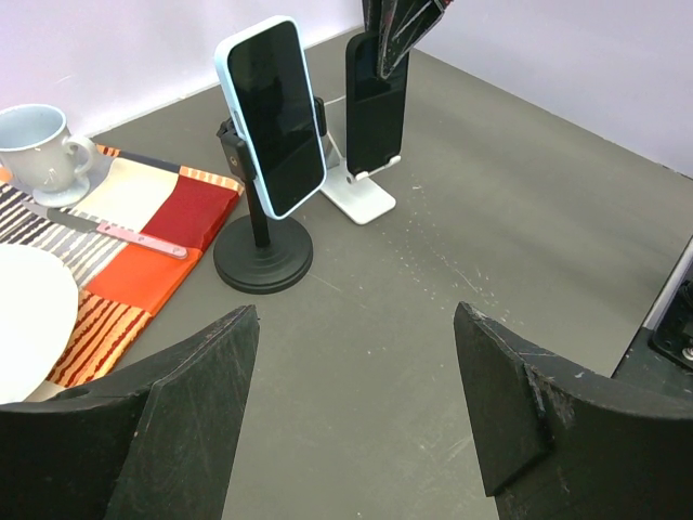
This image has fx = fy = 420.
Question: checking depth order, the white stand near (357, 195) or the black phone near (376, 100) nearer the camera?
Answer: The black phone

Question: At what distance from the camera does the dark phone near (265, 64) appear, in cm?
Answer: 30.1 cm

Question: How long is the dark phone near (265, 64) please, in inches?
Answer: 5.5 in

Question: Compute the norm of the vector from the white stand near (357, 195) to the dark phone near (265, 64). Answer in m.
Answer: 0.269 m

